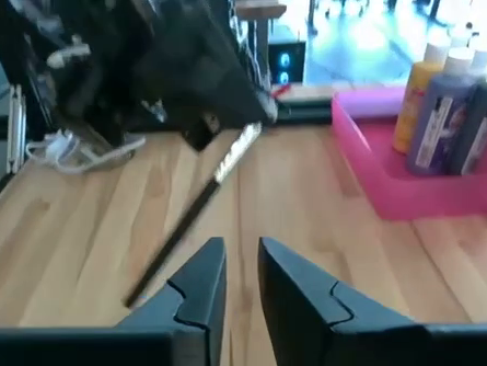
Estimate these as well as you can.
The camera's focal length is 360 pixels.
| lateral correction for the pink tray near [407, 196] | right |
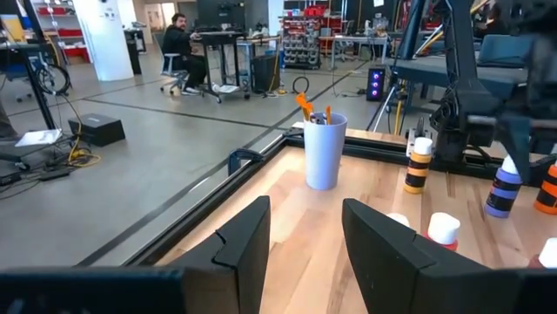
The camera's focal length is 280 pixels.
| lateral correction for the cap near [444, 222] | right |
